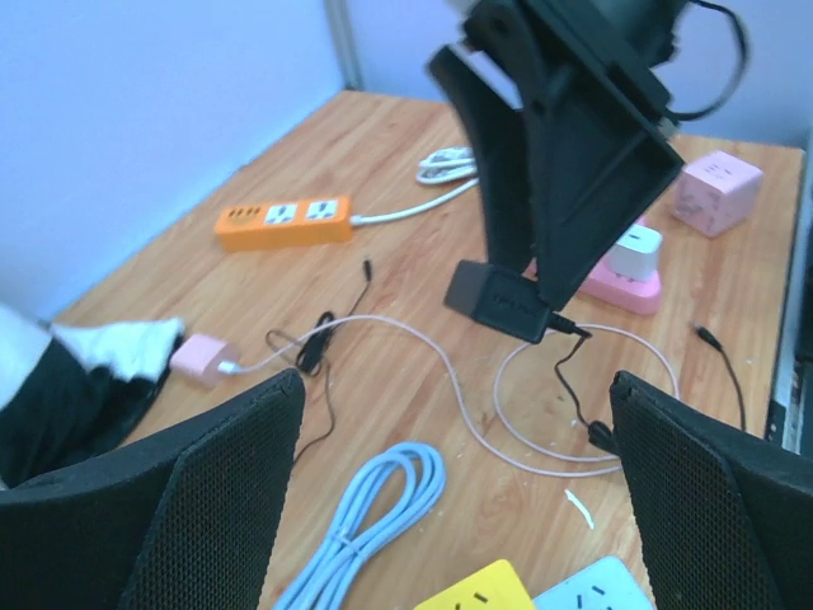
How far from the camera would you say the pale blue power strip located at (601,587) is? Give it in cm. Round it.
33 cm

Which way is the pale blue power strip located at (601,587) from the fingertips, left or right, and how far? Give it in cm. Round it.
9 cm right

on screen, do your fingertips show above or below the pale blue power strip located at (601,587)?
above

